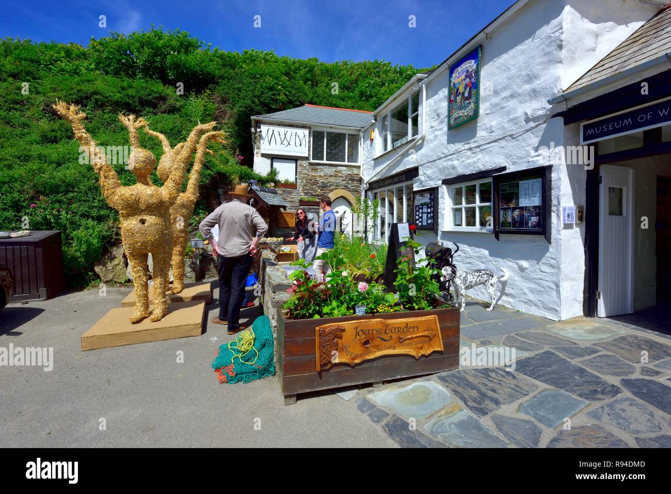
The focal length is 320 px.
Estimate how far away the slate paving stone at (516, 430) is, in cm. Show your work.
Edge pixels: (492, 422), (542, 431)
Real size ≈ 39.5 cm
Apparent size = √((542 - 492)² + (431 - 422)²) = 51 px
Distance = focal length × real size / apparent size = 320 × 39.5 / 51 = 247.8 cm
